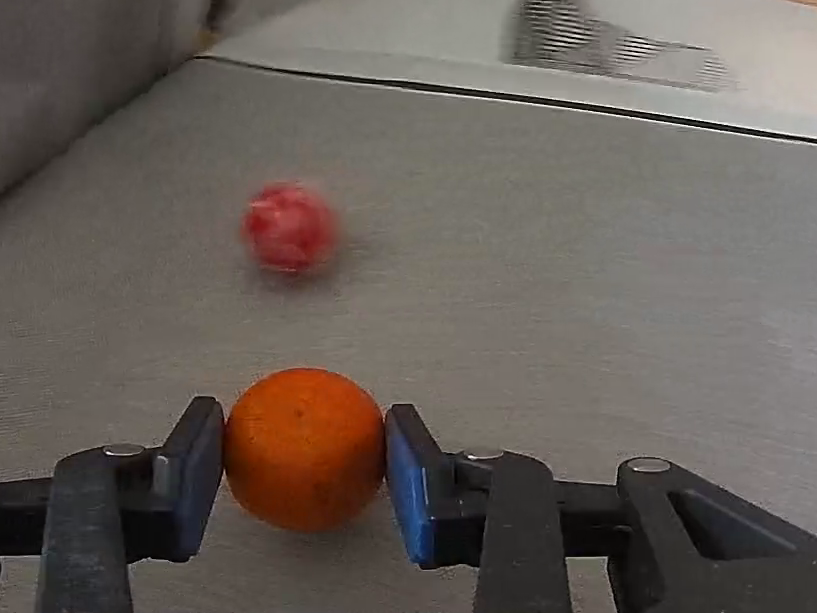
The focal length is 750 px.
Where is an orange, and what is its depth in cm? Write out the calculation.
Pixel: (303, 436)
Edges: (304, 368), (304, 531)
Size in pixels = 531 - 368 = 163 px
Actual size: about 3.0 cm
Distance from the camera = focal length * actual size / size in pixels = 750 * 3.0 / 163 = 13.8 cm
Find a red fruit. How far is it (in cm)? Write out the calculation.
Pixel: (292, 228)
Edges: (265, 187), (314, 267)
Size in pixels = sqrt((314 - 265)^2 + (267 - 187)^2) = 94 px
Actual size: about 3.1 cm
Distance from the camera = focal length * actual size / size in pixels = 750 * 3.1 / 94 = 24.7 cm
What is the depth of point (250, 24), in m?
0.428
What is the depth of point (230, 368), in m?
0.224
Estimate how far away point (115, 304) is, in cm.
24.5
